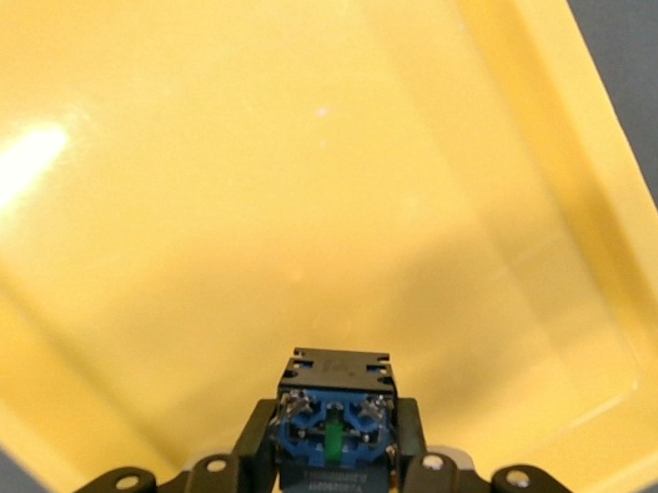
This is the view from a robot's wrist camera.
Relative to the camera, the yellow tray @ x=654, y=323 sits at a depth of 19.7 cm.
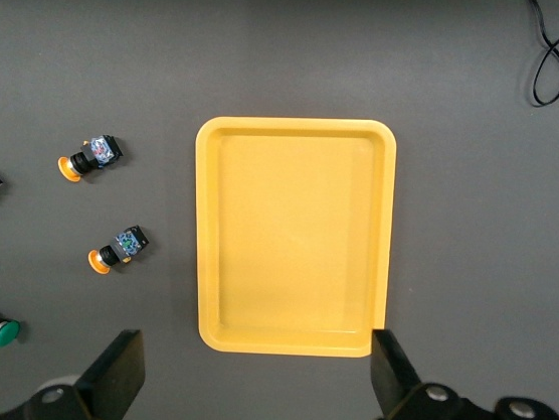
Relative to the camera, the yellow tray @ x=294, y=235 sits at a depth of 56.1 cm.
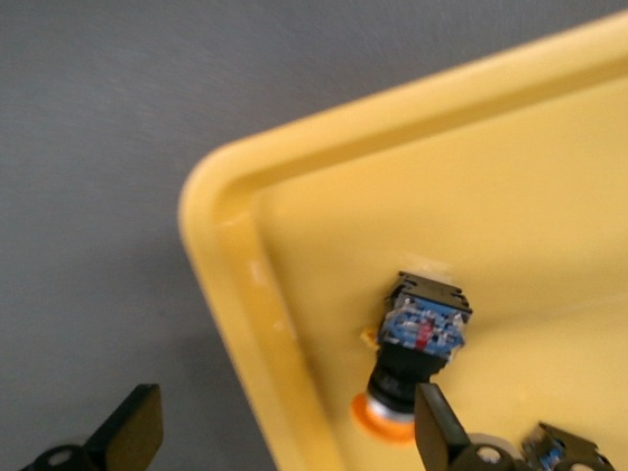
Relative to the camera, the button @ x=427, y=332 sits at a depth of 19.5 cm.
